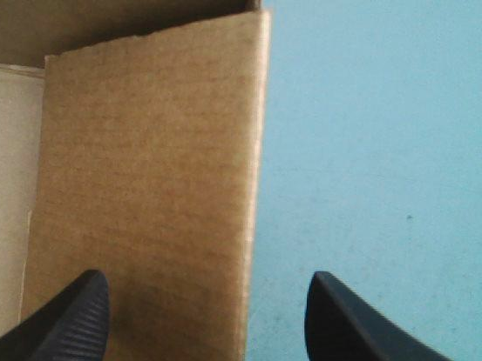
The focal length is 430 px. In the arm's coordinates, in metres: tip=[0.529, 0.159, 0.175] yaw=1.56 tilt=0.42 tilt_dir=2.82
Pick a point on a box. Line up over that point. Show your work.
Box: at (109, 160)
Going straight down, the gripper lands at: (207, 301)
Offset right in the picture: about -0.029 m
Offset up in the picture: about 0.041 m
Picture right, in the arm's axes = (cos(yaw), sin(yaw)) = (cos(1.56), sin(1.56)) = (0.011, 1.000)
Picture up, in the arm's axes = (-sin(yaw), cos(yaw)) = (-1.000, 0.011)
Move = offset right * picture right + offset up * picture up = -0.029 * (0.011, 1.000) + 0.041 * (-1.000, 0.011) = (-0.041, -0.029) m
Goal = tip + move = (0.529, 0.159) + (-0.041, -0.029) = (0.488, 0.130) m
Length of the move = sqrt((-0.041)^2 + (-0.029)^2) = 0.050 m
Lined up before the move (within 0.02 m)? 0.050 >= 0.02, so no
